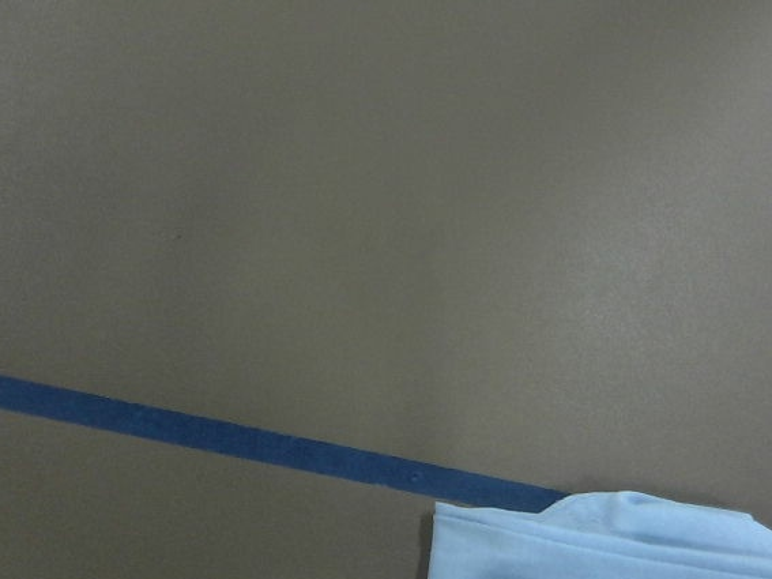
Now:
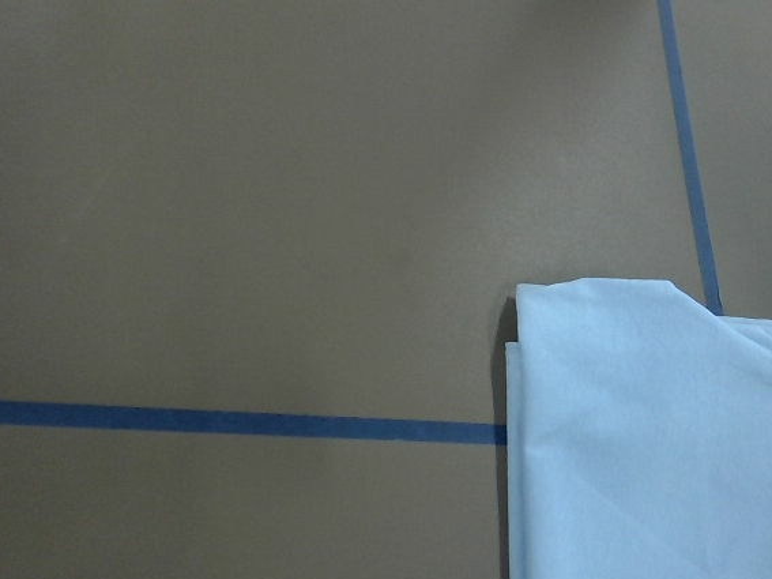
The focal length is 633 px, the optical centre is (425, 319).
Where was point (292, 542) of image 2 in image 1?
out of view
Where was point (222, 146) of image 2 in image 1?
[150, 55]
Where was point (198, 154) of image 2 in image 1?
[112, 60]
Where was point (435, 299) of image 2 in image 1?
[408, 314]
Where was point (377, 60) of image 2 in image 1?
out of view
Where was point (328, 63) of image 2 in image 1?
out of view
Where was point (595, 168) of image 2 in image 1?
[698, 160]
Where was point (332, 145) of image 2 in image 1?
[308, 74]
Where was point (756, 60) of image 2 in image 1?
out of view
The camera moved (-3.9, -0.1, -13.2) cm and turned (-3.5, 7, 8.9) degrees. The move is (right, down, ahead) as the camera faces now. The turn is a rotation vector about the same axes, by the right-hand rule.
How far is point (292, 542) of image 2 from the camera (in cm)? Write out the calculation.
Same point in image 1: out of view, so can't triangulate
Estimated depth ≈ 29.7 cm
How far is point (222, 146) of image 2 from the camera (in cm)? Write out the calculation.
Same point in image 1: (150, 55)
Lens distortion: small
Without the rotation = (150, 55) rotated by (3.5, -7, -8.9) degrees = (-2, 45)
Shift in x = -2 - 222 = -224 px
Pixels from centre = -2 - 425 = -427 px
Depth = (focal length · move right - pixels from centre · move ahead) / shift = (633 · (-3.9) - (-427) · (-13.2)) / (-224) = (-2468.7 - 5636.4) / (-224) = -8105.1 / (-224) = 36.2 cm
